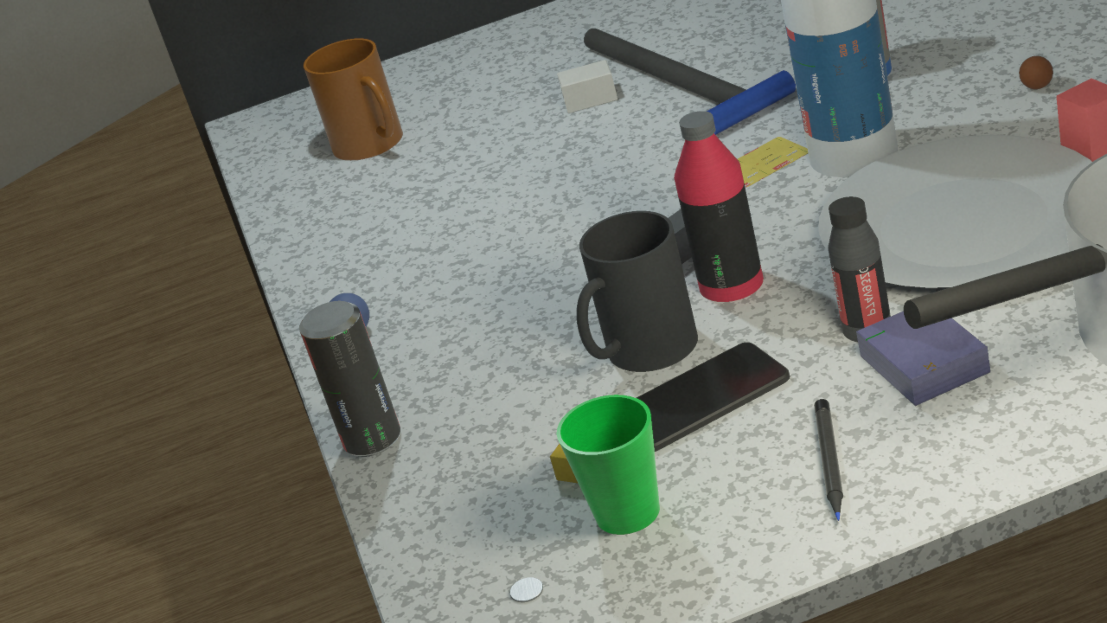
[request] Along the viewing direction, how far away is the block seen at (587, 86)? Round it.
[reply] About 7 ft.
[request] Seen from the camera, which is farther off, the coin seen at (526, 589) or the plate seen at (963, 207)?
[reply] The plate.
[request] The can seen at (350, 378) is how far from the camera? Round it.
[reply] About 5 ft.
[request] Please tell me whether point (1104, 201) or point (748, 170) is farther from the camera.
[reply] Point (748, 170).
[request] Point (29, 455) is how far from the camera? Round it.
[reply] About 11 ft.
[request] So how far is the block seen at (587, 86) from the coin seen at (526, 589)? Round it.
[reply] About 3 ft.
